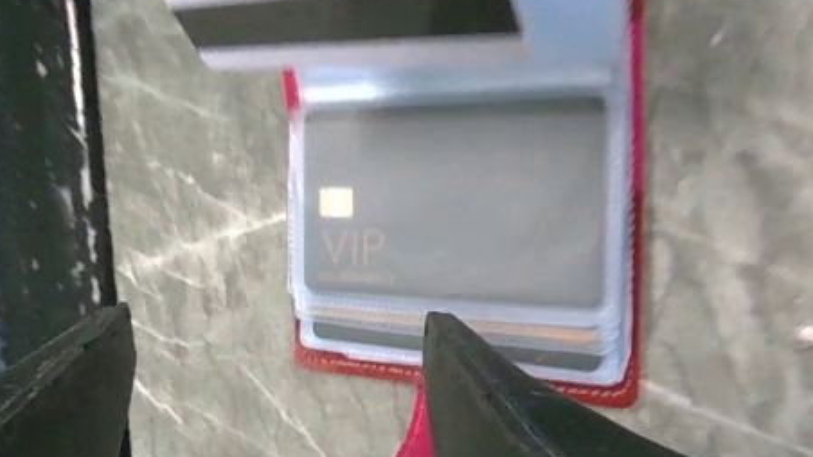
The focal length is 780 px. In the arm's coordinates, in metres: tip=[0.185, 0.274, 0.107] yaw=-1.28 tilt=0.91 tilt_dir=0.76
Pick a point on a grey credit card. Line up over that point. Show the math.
Grey credit card: at (455, 189)
Going straight down, the gripper lands at: (427, 277)
Offset right in the image ≈ 0.007 m
Offset up in the image ≈ 0.024 m
Image right, in the arm's axes = (cos(yaw), sin(yaw)) = (cos(-1.28), sin(-1.28)) = (0.287, -0.958)
Image up, in the arm's axes = (-sin(yaw), cos(yaw)) = (0.958, 0.287)
Move = offset right × image right + offset up × image up = 0.007 × (0.287, -0.958) + 0.024 × (0.958, 0.287) = (0.025, 0.000) m
Goal = tip + move = (0.185, 0.274) + (0.025, 0.000) = (0.210, 0.274) m
Length of the move = √(0.025² + 0.000²) = 0.025 m
Lined up before the move (within 0.02 m)? 0.025 ≥ 0.02, so no
